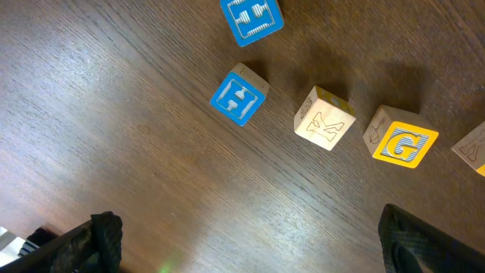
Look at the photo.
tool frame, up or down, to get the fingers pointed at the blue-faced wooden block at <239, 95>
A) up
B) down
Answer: A)
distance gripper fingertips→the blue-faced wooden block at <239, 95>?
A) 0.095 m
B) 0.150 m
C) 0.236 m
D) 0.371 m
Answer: A)
